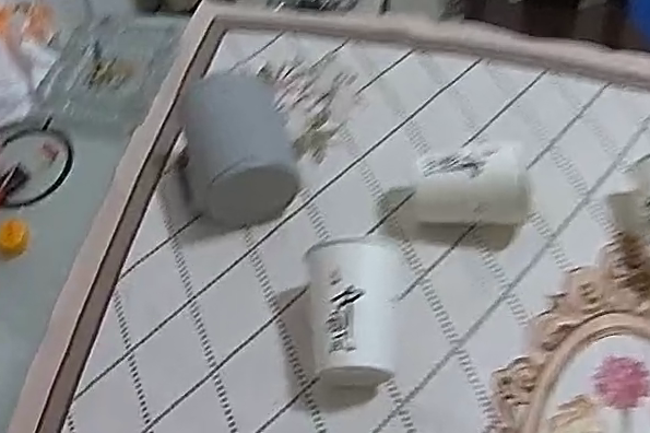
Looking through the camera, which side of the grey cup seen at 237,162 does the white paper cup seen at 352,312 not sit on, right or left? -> left
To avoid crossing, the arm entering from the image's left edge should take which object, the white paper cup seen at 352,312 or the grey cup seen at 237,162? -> the grey cup
